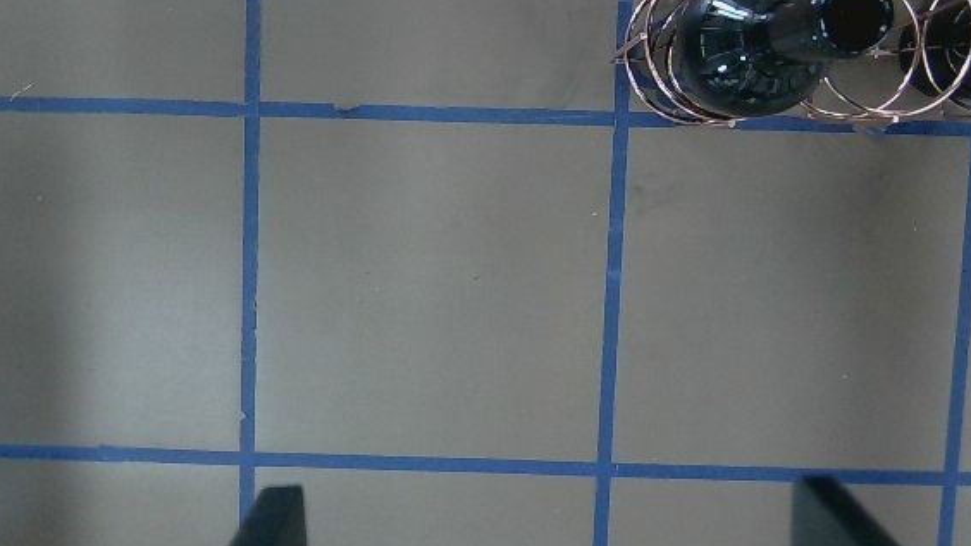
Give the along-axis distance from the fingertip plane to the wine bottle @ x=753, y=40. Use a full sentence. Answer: The approach depth from the fingertips to the wine bottle @ x=753, y=40 is about 0.192 m.
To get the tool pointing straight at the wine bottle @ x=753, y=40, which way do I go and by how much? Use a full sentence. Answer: For a straight-on approach to the wine bottle @ x=753, y=40, shift the end effector 0.103 m to the right and 0.111 m up.
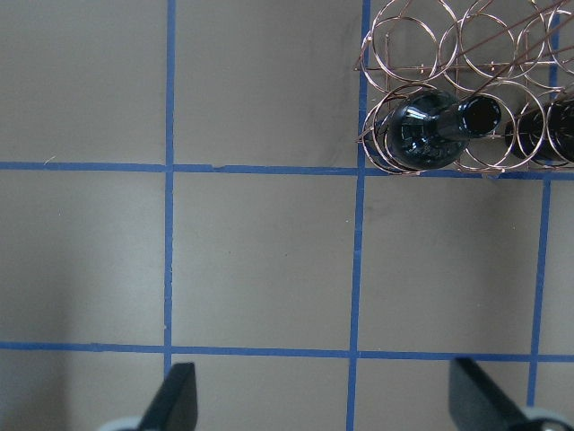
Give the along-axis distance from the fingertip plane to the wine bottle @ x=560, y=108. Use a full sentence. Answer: The approach depth from the fingertips to the wine bottle @ x=560, y=108 is about 0.253 m.
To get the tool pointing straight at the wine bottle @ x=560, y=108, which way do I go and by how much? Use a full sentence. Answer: For a straight-on approach to the wine bottle @ x=560, y=108, shift the end effector 0.251 m to the right and 0.140 m up.
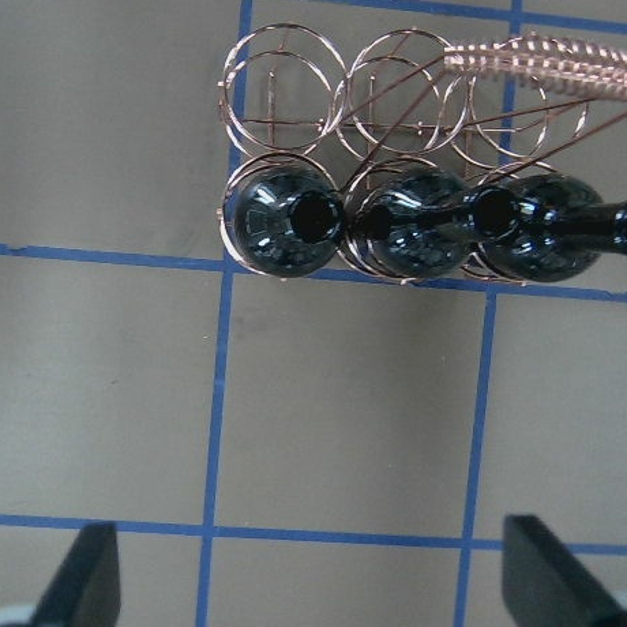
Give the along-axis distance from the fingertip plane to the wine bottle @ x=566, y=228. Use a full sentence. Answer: The approach depth from the fingertips to the wine bottle @ x=566, y=228 is about 0.216 m.
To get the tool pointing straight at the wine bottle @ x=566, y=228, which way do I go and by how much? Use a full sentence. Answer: For a straight-on approach to the wine bottle @ x=566, y=228, shift the end effector 0.167 m to the right and 0.081 m up.
